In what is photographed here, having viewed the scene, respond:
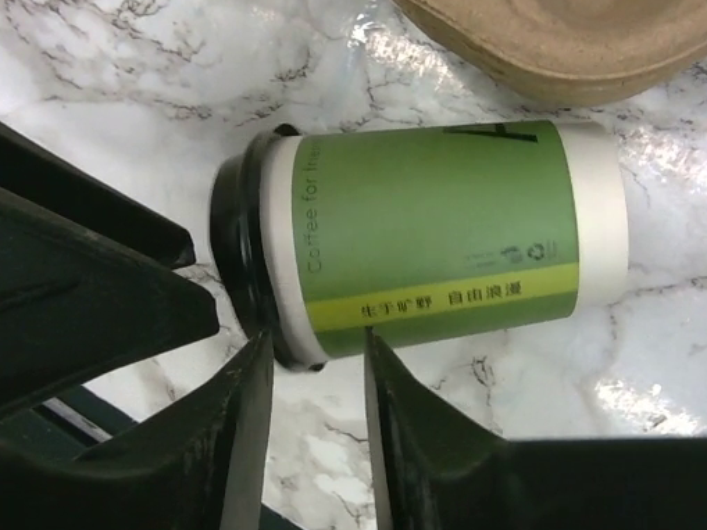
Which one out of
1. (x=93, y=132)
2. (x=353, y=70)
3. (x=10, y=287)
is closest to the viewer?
(x=10, y=287)

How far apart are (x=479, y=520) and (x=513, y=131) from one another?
0.148 metres

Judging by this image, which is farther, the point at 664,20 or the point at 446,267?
the point at 446,267

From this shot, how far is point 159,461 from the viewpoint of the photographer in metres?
0.067

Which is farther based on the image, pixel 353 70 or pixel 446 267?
pixel 353 70

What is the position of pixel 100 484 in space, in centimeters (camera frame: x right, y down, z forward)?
(-2.0, 1.7, 4.2)

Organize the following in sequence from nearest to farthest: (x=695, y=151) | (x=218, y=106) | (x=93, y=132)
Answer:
1. (x=695, y=151)
2. (x=218, y=106)
3. (x=93, y=132)

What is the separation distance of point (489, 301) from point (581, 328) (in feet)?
0.258

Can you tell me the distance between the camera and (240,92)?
0.812ft

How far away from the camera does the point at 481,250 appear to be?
156 mm

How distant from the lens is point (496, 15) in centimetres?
12.2

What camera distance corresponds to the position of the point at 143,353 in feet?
0.432

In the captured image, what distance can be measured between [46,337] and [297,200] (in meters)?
0.075

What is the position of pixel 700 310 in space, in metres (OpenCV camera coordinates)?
(0.131, 0.017, 0.207)

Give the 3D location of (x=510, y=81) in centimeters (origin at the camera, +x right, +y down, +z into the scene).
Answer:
(4.3, -5.1, 15.1)

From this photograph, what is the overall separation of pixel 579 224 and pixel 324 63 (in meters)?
0.133

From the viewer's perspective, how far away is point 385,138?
6.85 inches

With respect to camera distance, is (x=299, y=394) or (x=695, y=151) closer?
(x=695, y=151)

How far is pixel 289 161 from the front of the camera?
0.167 metres

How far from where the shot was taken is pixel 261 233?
0.161 meters

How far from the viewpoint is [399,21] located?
0.729ft

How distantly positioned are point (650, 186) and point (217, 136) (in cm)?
18.4

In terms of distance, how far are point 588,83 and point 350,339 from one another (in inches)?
3.80
